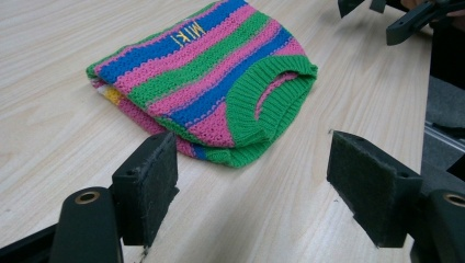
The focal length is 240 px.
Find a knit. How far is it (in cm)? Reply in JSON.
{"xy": [211, 82], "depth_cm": 18.4}
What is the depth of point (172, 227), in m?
0.134
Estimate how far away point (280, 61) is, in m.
0.206
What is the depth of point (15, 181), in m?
0.135
